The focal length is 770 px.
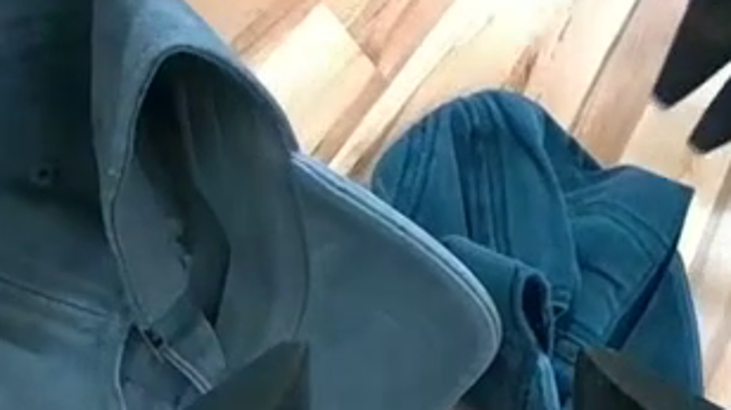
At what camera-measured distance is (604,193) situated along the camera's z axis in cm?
36.5

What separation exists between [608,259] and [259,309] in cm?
18.7

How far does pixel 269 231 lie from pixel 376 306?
4.4 cm

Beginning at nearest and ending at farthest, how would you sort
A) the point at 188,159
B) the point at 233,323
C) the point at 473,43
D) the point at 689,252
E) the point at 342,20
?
the point at 188,159
the point at 233,323
the point at 342,20
the point at 473,43
the point at 689,252

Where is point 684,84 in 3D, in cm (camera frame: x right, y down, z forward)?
(14.5, -5.5, 34.8)

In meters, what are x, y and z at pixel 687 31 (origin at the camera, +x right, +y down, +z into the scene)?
(0.146, -0.079, 0.349)

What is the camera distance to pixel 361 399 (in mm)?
258

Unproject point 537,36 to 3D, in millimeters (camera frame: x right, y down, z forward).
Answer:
(87, -84, 390)

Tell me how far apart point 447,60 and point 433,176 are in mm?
64

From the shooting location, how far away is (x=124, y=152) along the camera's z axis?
0.552 ft

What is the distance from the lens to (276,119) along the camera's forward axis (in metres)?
0.193

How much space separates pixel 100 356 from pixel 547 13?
11.00 inches

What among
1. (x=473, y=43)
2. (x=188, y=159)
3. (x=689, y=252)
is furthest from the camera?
(x=689, y=252)

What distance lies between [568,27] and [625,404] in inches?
13.72

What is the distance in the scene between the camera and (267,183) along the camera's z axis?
0.207 metres

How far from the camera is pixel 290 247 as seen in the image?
0.218 meters

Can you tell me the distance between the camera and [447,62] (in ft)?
1.139

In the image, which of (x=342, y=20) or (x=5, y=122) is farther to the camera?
(x=342, y=20)

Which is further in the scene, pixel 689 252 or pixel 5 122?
pixel 689 252

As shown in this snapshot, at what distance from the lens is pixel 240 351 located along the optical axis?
238 mm

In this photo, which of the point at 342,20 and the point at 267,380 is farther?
the point at 342,20

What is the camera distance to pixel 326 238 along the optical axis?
218 millimetres

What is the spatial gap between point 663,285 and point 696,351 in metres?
0.038
